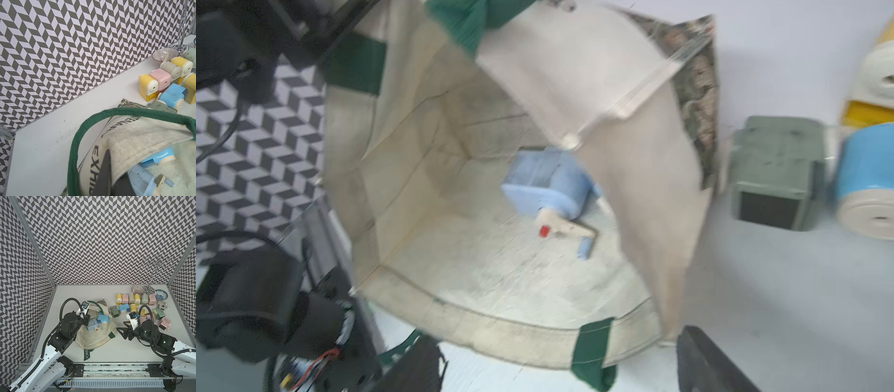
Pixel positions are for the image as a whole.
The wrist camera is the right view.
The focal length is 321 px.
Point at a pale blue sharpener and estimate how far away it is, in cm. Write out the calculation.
Position in the image: (547, 179)
Edges: (517, 153), (596, 236)
Size in the image = √((596 - 517)² + (236 - 153)²) = 115 px
Real size ≈ 10.8 cm
Distance = focal length · real size / size in the image = 321 · 10.8 / 115 = 30.1 cm
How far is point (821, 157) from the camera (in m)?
0.23
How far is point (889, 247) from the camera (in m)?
0.23
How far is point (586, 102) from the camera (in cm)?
16.3
